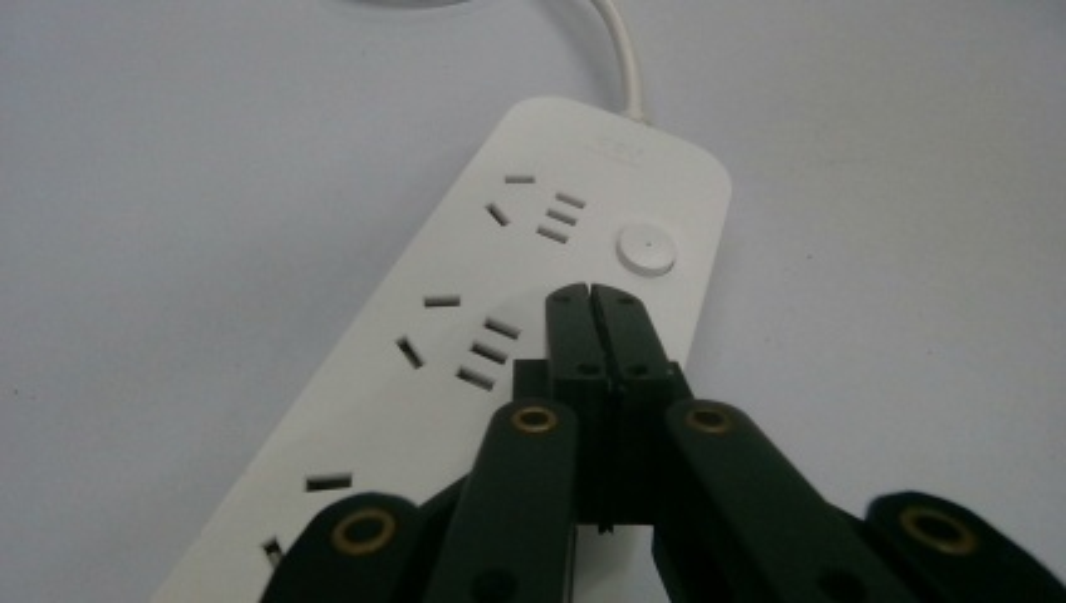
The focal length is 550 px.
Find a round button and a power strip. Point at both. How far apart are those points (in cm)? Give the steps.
Round button: at (644, 244), depth ≈ 13.0 cm
Power strip: at (587, 199), depth ≈ 13.8 cm
Difference across the image ≈ 1.8 cm
Depth difference = 13.8 − 13.0 = 0.8 cm
Distance = √(difference across the image² + depth difference²) = √(1.8² + 0.8²) = 2.0 cm
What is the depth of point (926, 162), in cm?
21.9
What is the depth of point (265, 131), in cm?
18.1
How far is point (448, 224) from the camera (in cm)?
12.8
